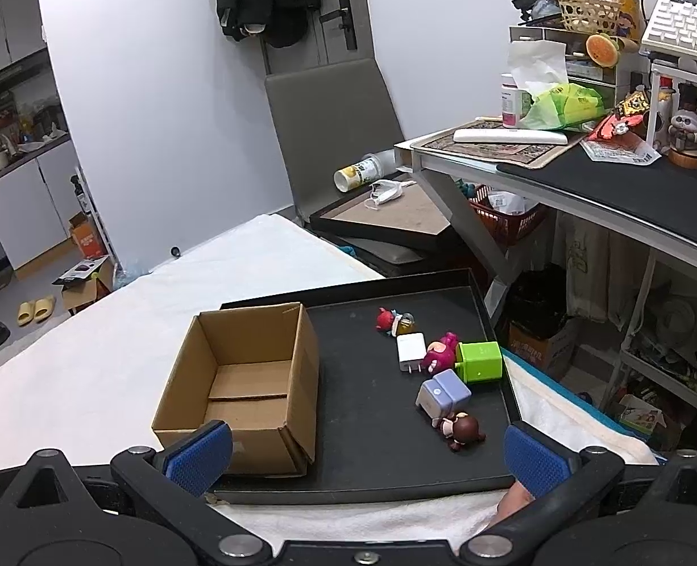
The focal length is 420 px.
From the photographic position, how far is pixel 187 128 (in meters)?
1.665

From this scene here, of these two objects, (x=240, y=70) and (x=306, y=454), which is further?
(x=240, y=70)

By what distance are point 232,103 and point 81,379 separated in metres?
1.461

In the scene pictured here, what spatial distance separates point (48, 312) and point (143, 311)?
4.895 feet

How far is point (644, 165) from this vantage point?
453mm

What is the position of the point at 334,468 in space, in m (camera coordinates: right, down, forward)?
(-0.017, 0.203, 0.436)

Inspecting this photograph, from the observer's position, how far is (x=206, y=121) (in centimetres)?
169.9

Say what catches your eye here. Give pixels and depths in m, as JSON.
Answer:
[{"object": "lilac block", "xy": [442, 394], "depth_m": 0.445}, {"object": "white charger", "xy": [410, 350], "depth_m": 0.538}, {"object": "brown-haired doll", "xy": [460, 429], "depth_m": 0.420}, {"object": "green cube", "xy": [478, 361], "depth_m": 0.468}]

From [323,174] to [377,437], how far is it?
0.823 meters

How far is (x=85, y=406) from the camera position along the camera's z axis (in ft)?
1.903

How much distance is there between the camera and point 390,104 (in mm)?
1217

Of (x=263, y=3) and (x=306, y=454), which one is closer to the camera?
(x=306, y=454)

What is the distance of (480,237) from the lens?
77.1 centimetres

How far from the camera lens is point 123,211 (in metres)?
1.633

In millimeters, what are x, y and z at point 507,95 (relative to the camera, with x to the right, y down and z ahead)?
(252, -308, 605)

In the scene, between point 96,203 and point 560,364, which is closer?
point 560,364

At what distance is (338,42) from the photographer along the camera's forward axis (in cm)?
129.3

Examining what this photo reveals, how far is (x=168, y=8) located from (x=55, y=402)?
1.579m
